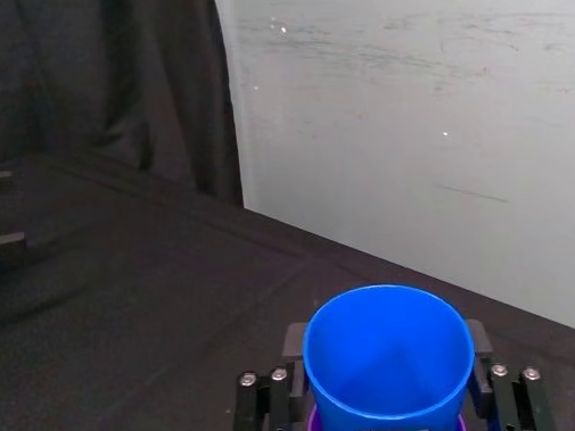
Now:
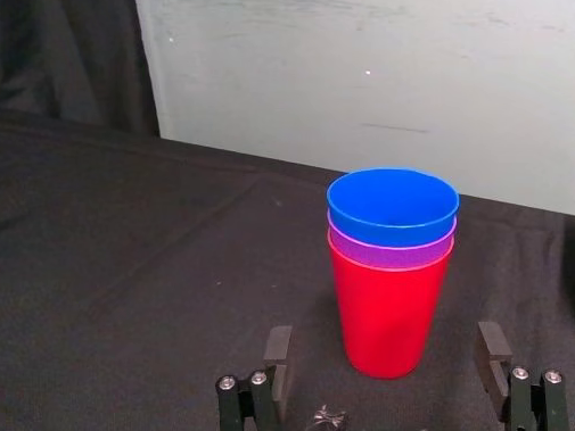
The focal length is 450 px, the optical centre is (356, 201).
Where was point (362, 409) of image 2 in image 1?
out of view
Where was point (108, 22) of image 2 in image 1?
[200, 72]
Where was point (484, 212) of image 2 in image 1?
[549, 343]
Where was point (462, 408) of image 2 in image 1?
out of view
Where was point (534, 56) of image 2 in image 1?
out of view
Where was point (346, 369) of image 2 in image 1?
out of view
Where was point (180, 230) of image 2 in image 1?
[210, 328]
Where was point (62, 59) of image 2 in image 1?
[157, 106]
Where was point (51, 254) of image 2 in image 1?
[86, 344]
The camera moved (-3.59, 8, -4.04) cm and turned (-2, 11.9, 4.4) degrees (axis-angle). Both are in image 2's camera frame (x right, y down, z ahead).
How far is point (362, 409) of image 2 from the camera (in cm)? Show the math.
Match in image 1: out of view, so can't triangulate
Depth ≈ 23.1 cm
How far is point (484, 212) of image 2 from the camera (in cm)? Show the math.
Match in image 1: (549, 343)
Lens distortion: small
Corrected for the turn = (549, 343) rotated by (2, -11.9, -4.4) degrees = (454, 307)
Disparity in y = 307 - 212 = 95 px
Pixels from centre = 307 - 201 = 106 px
Depth = (focal length × move down - pixels from centre × move ahead) / disparity = (450 × 8 - 106 × (-4.04)) / 95 = (3600 - (-428.24)) / 95 = 4028.24 / 95 = 42.4 cm
